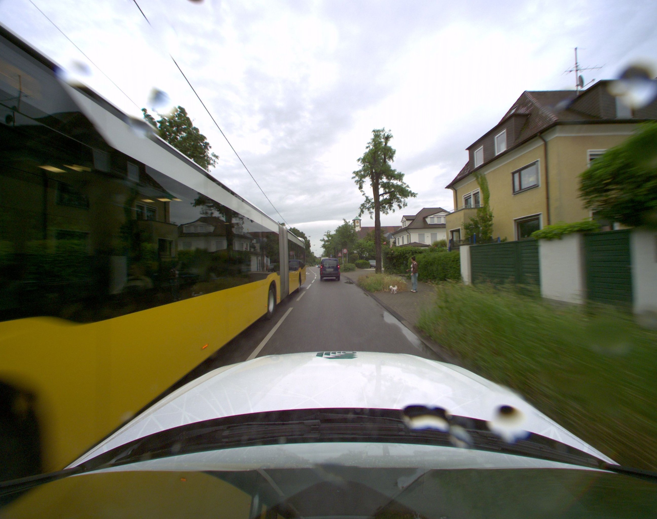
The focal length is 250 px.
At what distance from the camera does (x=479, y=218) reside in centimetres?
1860

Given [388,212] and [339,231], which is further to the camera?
[339,231]

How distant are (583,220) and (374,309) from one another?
216 inches

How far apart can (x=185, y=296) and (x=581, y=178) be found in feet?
23.5

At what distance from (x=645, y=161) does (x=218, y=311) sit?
263 inches

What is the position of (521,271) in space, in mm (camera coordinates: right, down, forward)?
(5710, 407, 7446)

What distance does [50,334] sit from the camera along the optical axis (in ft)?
4.72

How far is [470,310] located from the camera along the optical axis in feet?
12.6

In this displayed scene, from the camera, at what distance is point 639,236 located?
4480 mm

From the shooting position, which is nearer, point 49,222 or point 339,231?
point 49,222

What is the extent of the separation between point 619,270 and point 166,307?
7.79 m

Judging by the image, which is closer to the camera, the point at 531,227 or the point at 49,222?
the point at 49,222

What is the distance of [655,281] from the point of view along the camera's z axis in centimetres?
431

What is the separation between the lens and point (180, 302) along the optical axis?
267 cm

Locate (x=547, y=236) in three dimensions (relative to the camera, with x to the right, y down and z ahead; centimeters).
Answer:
(553, -54, 633)

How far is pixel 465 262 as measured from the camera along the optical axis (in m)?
10.3

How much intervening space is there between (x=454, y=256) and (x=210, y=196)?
1101 centimetres

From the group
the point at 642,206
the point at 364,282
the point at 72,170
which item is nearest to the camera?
the point at 72,170

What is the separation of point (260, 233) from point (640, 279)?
7536mm

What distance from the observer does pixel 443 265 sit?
1243cm

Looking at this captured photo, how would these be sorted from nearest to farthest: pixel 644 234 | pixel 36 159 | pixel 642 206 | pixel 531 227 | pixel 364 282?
pixel 36 159 → pixel 642 206 → pixel 644 234 → pixel 364 282 → pixel 531 227

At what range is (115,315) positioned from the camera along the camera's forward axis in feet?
6.10

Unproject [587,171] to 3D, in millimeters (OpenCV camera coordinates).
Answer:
(4761, -1599, 4603)
